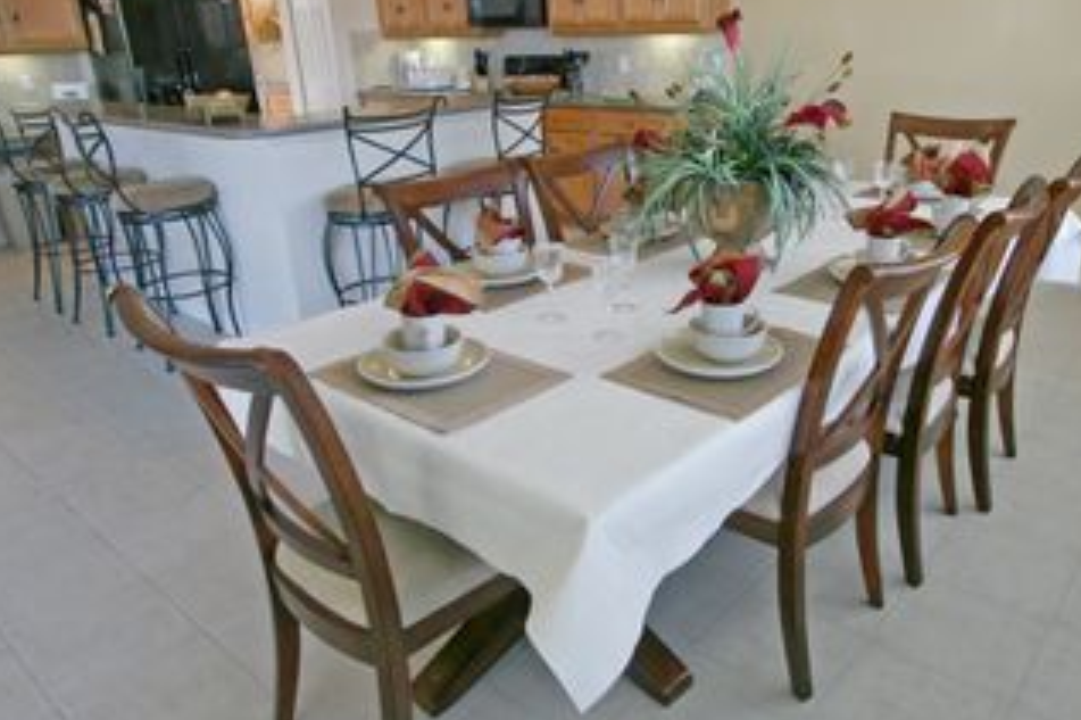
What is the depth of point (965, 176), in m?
2.512
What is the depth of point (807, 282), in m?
2.047
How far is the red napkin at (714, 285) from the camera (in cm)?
151.5
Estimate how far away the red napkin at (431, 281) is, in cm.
152.1
